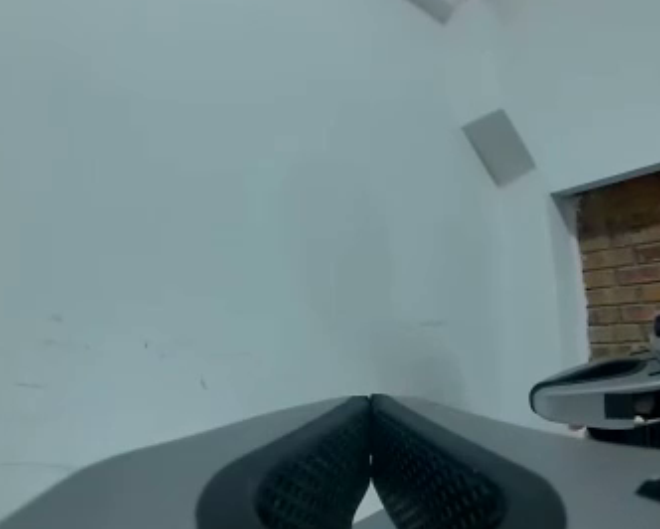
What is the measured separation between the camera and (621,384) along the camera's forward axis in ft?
0.437

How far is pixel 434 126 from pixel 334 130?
32.9 centimetres

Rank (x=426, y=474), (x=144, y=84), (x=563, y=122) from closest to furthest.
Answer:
(x=426, y=474)
(x=144, y=84)
(x=563, y=122)

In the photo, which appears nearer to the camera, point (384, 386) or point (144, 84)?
point (144, 84)

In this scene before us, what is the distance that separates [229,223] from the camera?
0.472 metres

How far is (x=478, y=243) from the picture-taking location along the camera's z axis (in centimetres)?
76.9

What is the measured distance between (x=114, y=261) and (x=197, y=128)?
243 mm

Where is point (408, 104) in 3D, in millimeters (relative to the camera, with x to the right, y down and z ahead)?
(195, -415, 695)

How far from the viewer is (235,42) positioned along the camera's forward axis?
0.489m

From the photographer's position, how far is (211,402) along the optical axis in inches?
17.07

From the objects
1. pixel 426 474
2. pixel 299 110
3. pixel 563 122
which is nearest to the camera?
pixel 426 474

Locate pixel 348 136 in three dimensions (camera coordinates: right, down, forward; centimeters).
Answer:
(3.6, -26.8, 59.5)

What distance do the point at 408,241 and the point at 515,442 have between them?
0.603 meters

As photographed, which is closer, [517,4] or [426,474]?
[426,474]

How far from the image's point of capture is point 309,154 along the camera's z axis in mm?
548

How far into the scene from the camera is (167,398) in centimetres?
40.6

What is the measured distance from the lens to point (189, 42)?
17.63 inches

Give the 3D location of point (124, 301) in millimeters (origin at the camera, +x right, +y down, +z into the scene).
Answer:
(-293, 53, 393)

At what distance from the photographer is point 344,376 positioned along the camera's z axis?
1.776 ft

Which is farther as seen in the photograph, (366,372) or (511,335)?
(511,335)

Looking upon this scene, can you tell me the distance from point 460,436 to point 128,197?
0.492 metres

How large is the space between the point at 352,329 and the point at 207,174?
371 millimetres

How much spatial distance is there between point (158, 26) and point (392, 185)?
563 millimetres
